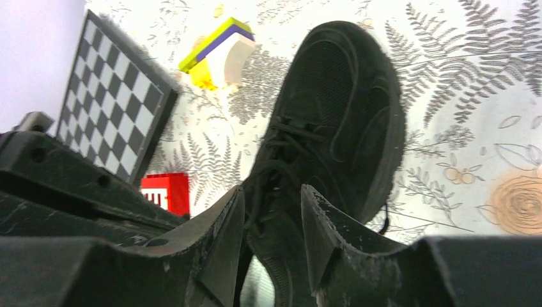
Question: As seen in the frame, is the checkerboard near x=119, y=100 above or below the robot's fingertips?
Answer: above

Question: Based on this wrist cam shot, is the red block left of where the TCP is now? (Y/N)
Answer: Y

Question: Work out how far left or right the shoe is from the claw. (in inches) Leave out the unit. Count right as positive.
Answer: +1.6

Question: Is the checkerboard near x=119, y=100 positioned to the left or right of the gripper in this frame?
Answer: left

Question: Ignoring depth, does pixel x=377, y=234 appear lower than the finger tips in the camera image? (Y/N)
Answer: Y

